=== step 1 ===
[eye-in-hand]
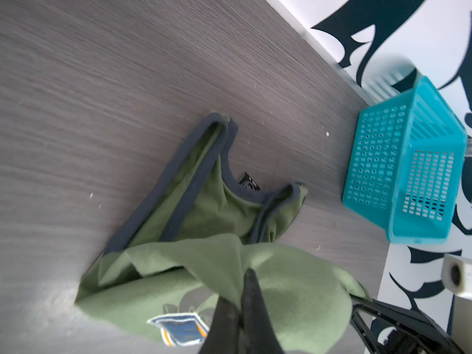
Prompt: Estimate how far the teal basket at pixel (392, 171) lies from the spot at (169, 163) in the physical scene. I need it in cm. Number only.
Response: 34.9

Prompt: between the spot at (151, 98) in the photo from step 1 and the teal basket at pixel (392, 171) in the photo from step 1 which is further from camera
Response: teal basket at pixel (392, 171) in the photo from step 1

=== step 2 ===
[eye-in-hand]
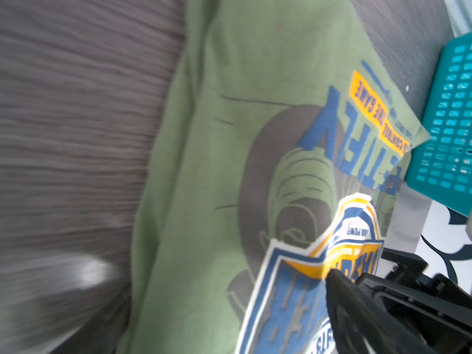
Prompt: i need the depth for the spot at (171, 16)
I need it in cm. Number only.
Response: 7.1

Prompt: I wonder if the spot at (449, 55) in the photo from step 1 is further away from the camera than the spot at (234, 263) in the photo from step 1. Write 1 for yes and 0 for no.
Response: 1

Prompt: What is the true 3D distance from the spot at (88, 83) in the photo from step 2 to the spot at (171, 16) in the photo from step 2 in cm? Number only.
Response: 3.7

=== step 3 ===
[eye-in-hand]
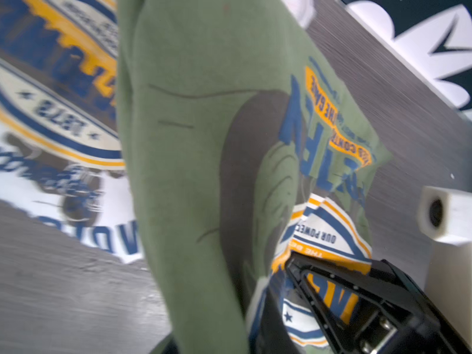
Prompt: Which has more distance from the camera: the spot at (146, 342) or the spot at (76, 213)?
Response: spot at (146, 342)

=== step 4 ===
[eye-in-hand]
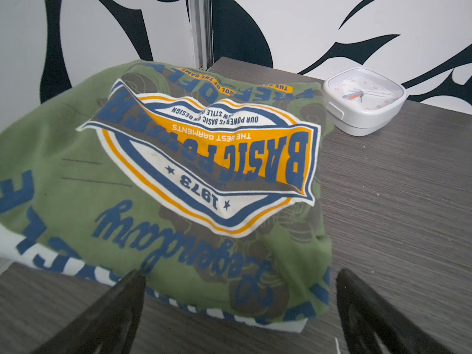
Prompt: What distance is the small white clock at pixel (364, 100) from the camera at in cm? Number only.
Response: 27.2

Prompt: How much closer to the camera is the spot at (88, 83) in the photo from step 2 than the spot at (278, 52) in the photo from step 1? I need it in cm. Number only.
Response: 23.2

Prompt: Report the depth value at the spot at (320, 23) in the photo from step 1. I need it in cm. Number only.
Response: 32.2

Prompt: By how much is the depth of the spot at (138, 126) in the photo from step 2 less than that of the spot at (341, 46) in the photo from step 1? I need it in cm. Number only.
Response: 27.7

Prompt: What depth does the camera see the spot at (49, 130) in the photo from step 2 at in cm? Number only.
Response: 6.2

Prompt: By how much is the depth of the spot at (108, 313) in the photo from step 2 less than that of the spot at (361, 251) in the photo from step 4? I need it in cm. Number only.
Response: 10.9

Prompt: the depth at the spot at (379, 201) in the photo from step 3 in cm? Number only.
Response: 31.7

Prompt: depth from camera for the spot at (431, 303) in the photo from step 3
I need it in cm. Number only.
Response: 13.2

